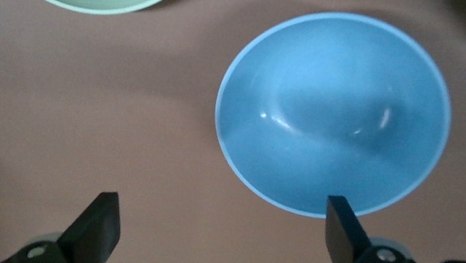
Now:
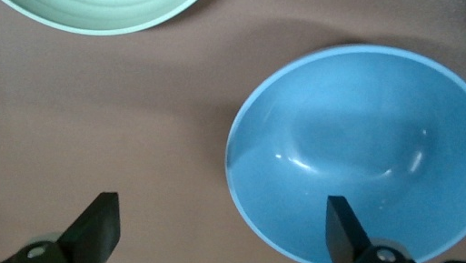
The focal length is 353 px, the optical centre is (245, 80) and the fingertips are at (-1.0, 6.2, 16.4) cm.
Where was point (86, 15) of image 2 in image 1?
out of view
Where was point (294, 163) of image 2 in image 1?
[278, 122]
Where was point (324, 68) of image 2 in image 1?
[302, 35]
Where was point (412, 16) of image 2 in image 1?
out of view
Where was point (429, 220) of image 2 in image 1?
[392, 169]
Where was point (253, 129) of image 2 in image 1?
[239, 92]
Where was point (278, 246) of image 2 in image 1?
[268, 197]
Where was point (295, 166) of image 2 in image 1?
[279, 126]
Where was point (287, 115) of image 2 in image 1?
[271, 80]
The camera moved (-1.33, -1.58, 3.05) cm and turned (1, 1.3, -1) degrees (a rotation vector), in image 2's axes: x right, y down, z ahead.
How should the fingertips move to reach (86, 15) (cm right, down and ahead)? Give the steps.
In image 1: out of view, so can't triangulate
Estimated depth ~ 21.5 cm
Right of the camera = (x - centre x) * depth / focal length = (86 - 245) * 21.5 / 353 = -9.7 cm
Down from the camera = (y - centre y) * depth / focal length = (15 - 80) * 21.5 / 353 = -4.0 cm
Offset = (right, down, depth) - fingertips = (-9.7, -4.0, 21.5) - (-1.0, 6.2, 16.4) = (-8.7, -10.2, 5.1) cm
Would the fingertips close on that exact spot? no
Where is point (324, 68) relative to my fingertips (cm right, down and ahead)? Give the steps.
In image 1: (302, 35)
Lens distortion: small
Without the rotation = (302, 35) rotated by (-1, -1.3, 1) degrees = (294, 42)
Parallax in x = 294 - 324 = -30 px
Pixels from centre = 294 - 245 = 49 px
Depth = (focal length * move right - pixels from centre * move ahead) / parallax = (353 * (-1.33) - 49 * 3.05) / (-30) = (-469.49 - 149.45) / (-30) = -618.94 / (-30) = 20.6 cm
Right of the camera = (x - centre x) * depth / focal length = (324 - 245) * 20.6 / 353 = 4.6 cm
Down from the camera = (y - centre y) * depth / focal length = (68 - 80) * 20.6 / 353 = -0.7 cm
Offset = (right, down, depth) - fingertips = (4.6, -0.7, 20.6) - (-1.0, 6.2, 16.4) = (5.6, -6.9, 4.2) cm
Would the fingertips close on that exact spot? no
